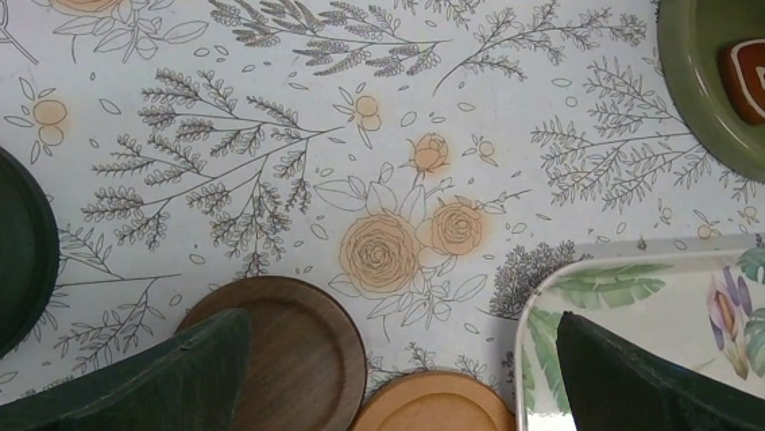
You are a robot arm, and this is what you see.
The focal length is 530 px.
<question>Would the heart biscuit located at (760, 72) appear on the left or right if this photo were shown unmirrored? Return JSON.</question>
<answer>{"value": "right"}</answer>
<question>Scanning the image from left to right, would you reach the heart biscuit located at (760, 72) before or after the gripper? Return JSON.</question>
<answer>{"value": "after"}</answer>
